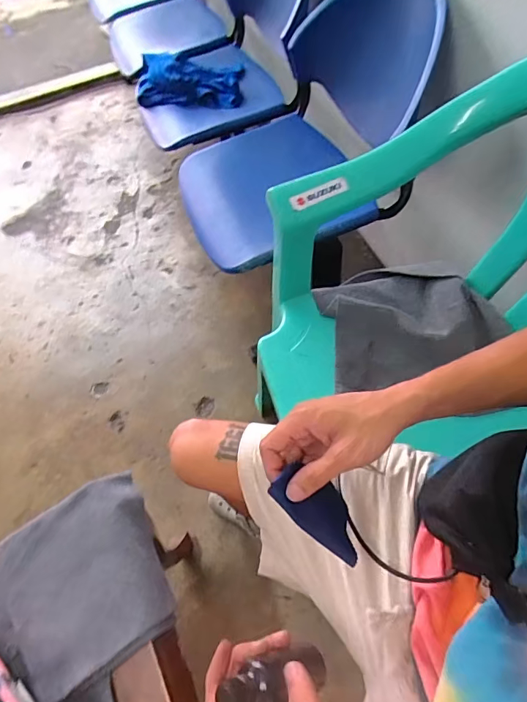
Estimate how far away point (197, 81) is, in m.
1.273
